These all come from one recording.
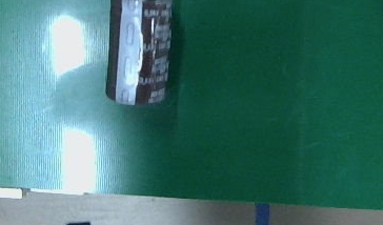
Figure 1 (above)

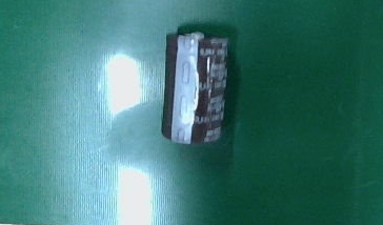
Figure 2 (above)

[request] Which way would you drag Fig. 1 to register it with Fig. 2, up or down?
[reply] down
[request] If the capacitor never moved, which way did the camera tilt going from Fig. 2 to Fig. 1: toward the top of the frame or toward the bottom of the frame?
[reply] toward the bottom of the frame
